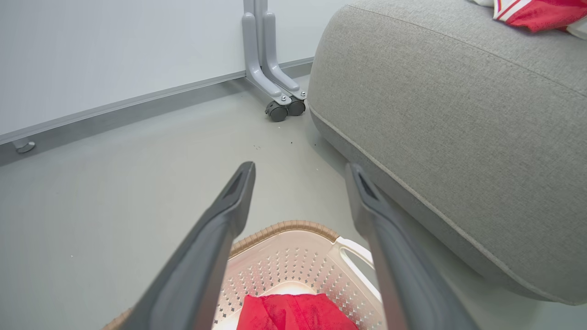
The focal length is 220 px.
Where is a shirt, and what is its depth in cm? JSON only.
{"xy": [294, 311], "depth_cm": 27.0}
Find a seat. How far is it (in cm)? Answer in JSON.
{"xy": [458, 115], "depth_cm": 27.2}
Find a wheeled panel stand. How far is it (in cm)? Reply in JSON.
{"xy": [275, 91], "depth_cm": 64.3}
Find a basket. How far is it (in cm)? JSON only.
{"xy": [294, 257], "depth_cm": 30.0}
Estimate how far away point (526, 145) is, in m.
0.229
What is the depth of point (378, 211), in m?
0.080
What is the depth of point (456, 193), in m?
0.303
